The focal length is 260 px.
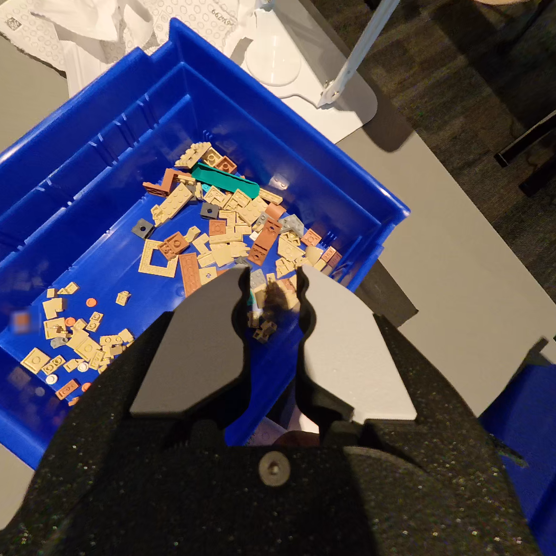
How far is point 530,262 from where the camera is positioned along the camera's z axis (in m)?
1.251

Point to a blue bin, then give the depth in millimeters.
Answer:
(282,135), 203 millimeters

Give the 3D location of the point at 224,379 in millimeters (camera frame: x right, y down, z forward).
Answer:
(-14, 27, 69)

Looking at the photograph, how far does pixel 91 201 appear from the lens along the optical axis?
0.216 metres

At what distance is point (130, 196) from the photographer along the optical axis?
24.8 centimetres

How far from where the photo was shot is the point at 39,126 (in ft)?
0.521

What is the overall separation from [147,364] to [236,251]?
0.193 meters

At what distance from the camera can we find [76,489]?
1.87 inches

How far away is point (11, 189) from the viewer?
0.539 ft

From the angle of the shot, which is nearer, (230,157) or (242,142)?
(242,142)

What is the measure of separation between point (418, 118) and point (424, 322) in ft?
4.586

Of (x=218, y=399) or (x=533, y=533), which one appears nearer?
(x=218, y=399)

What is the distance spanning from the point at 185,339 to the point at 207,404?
0.024 meters

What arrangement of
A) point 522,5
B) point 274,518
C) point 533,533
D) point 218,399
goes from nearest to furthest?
point 274,518
point 218,399
point 533,533
point 522,5

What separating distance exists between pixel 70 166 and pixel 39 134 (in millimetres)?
28

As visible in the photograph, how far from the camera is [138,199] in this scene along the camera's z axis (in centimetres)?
25.8

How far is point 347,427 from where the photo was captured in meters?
0.059

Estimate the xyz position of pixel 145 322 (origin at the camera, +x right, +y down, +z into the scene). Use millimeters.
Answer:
(-122, 41, 240)
